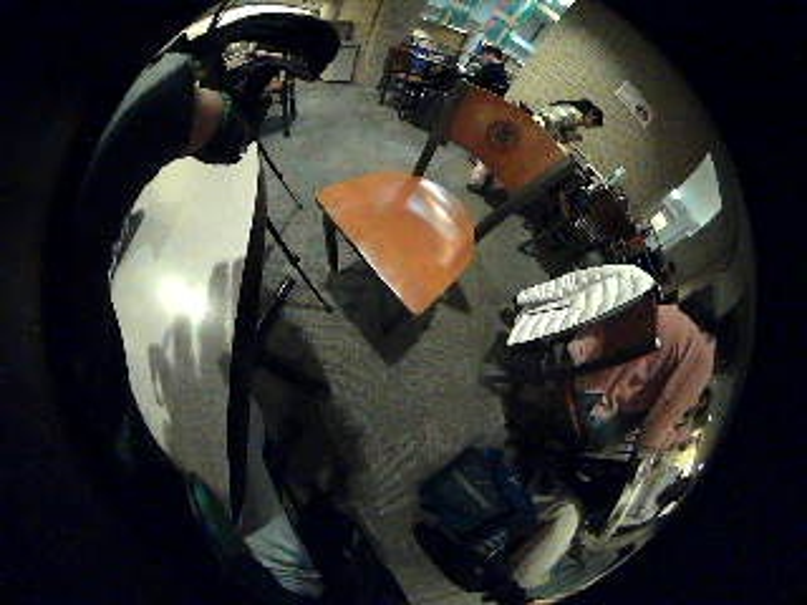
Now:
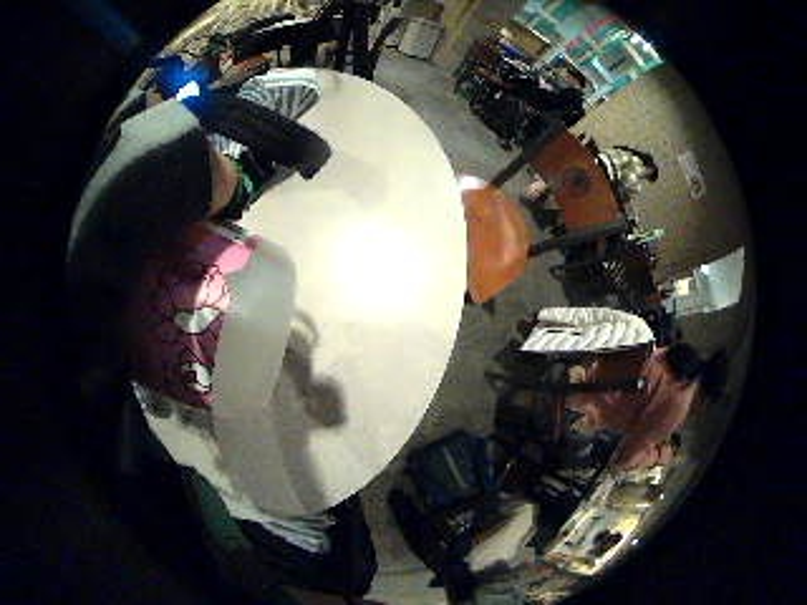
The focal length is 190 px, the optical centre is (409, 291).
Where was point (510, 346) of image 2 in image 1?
[499, 341]
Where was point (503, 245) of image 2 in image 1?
[442, 237]
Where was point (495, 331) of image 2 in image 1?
[477, 330]
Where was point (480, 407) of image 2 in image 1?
[485, 416]
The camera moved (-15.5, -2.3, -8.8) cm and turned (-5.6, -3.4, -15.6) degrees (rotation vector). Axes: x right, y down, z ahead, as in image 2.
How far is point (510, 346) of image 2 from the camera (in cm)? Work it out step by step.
Match in image 1: (499, 341)
Lens distortion: too large to triangulate
Depth ≈ 110.4 cm
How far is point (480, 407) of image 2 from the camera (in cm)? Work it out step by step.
Match in image 1: (485, 416)
Lens distortion: too large to triangulate
Depth ≈ 99.1 cm
